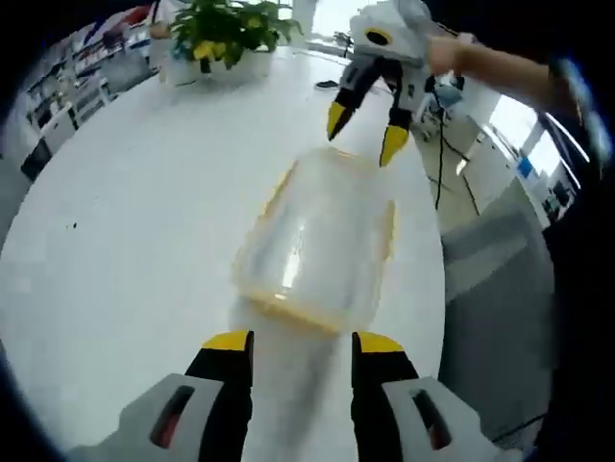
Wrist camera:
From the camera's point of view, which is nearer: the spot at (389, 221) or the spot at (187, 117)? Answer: spot at (389, 221)
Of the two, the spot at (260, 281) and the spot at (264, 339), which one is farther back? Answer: spot at (260, 281)
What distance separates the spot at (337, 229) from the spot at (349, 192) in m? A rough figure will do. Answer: 0.07
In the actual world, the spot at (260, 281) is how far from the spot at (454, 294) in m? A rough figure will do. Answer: 0.29
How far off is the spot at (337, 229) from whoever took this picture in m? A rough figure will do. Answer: 0.25
